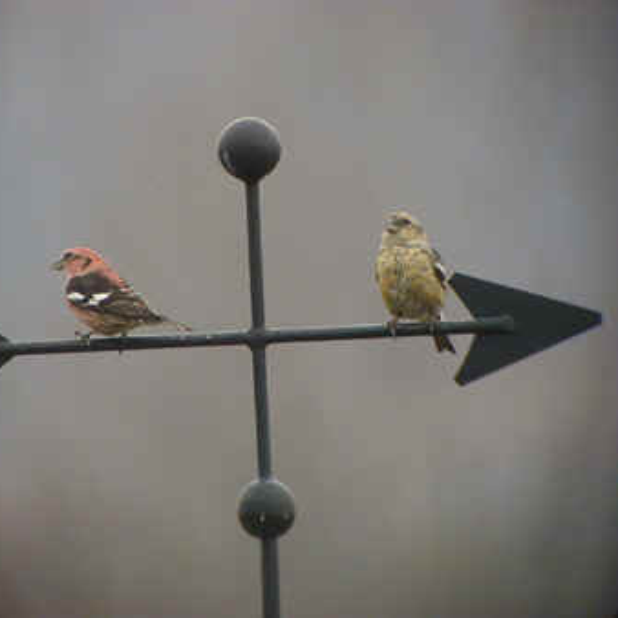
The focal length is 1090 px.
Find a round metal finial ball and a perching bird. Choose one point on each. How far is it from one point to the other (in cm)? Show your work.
Round metal finial ball: at (249, 149), depth ≈ 93.9 cm
Perching bird: at (412, 275), depth ≈ 126.2 cm
Difference across the image ≈ 22.3 cm
Depth difference = 126.2 - 93.9 = 32.3 cm
Distance = √(difference across the image² + depth difference²) = √(22.3² + 32.3²) = 39.3 cm
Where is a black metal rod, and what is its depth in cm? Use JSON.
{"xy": [234, 339], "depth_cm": 95.6}
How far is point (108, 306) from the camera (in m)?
1.202
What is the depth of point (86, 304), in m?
1.218
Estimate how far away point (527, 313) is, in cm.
101.0
